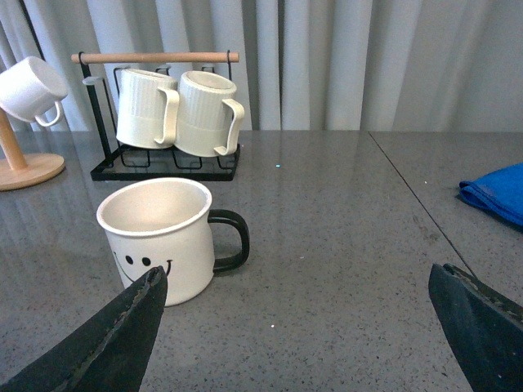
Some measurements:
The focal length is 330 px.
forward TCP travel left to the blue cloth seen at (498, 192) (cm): 29
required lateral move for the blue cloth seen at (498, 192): right
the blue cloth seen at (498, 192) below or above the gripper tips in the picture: above
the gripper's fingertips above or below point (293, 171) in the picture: below
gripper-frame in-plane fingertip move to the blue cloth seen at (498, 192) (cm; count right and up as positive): 30, -13
